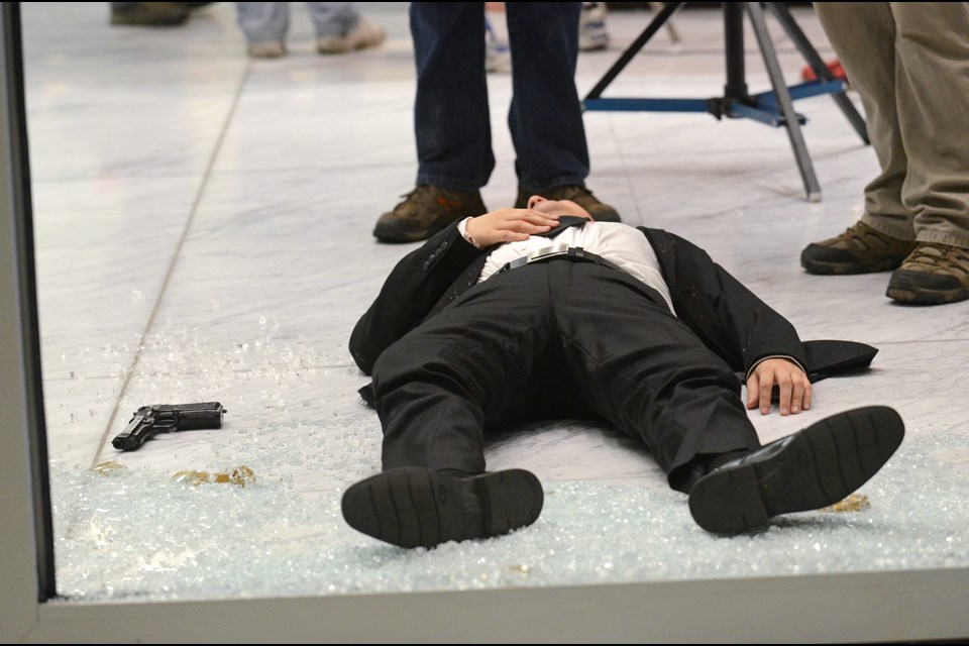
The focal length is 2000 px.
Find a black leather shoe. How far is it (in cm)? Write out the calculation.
Position in the image: (796, 470)
Edges: (693, 517), (903, 424)
Size in pixels = sqrt((903 - 693)^2 + (517 - 424)^2) = 230 px
Actual size: about 28.3 cm
Depth = focal length * actual size / size in pixels = 2000 * 28.3 / 230 = 246.1 cm
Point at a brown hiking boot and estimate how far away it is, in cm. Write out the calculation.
Position in the image: (427, 213)
Edges: (373, 231), (480, 196)
Size in pixels = sqrt((480 - 373)^2 + (231 - 196)^2) = 113 px
Actual size: about 22.9 cm
Depth = focal length * actual size / size in pixels = 2000 * 22.9 / 113 = 405.3 cm
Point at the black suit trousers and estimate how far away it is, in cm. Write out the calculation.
Position in the image: (554, 371)
Edges: (372, 374), (733, 371)
Size in pixels = sqrt((733 - 372)^2 + (374 - 371)^2) = 361 px
Actual size: about 50.2 cm
Depth = focal length * actual size / size in pixels = 2000 * 50.2 / 361 = 278.1 cm
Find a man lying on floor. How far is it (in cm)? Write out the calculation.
Position in the image: (601, 365)
Edges: (354, 357), (899, 418)
Size in pixels = sqrt((899 - 354)^2 + (418 - 357)^2) = 548 px
Actual size: about 76.9 cm
Depth = focal length * actual size / size in pixels = 2000 * 76.9 / 548 = 280.7 cm
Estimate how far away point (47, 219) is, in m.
4.365
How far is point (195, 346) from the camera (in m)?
3.391
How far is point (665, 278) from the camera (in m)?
3.070
